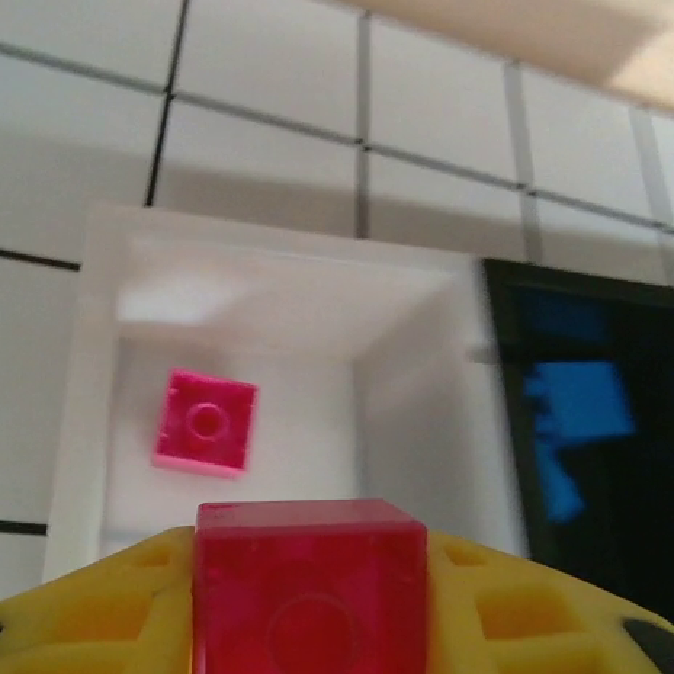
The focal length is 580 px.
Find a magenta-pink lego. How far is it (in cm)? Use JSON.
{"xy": [310, 559], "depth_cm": 6.2}
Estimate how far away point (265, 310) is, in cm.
21.9
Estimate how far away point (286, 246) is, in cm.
18.1
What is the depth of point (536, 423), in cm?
17.1
